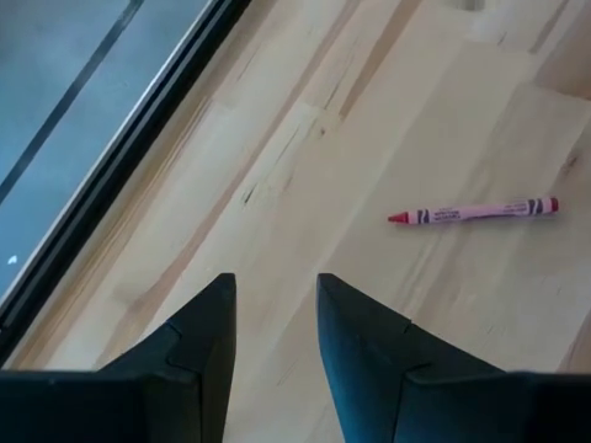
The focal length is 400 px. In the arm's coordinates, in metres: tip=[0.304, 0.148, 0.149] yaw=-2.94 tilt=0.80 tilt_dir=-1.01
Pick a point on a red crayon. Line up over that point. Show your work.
Red crayon: at (534, 207)
Where the gripper would land: (349, 346)
Gap right in the picture ≈ 0.115 m
Gap up in the picture ≈ 0.072 m
Picture right, in the arm's axes = (cos(yaw), sin(yaw)) = (cos(-2.94), sin(-2.94)) = (-0.980, -0.200)
Picture up, in the arm's axes = (-sin(yaw), cos(yaw)) = (0.200, -0.980)
Move = gap right · picture right + gap up · picture up = 0.115 · (-0.980, -0.200) + 0.072 · (0.200, -0.980) = (-0.098, -0.094) m
Goal = tip + move = (0.304, 0.148) + (-0.098, -0.094) = (0.206, 0.054) m
Length of the move = √((-0.098)² + (-0.094)²) = 0.136 m
Lined up before moving (within 0.02 m)? 0.136 ≥ 0.02, so no
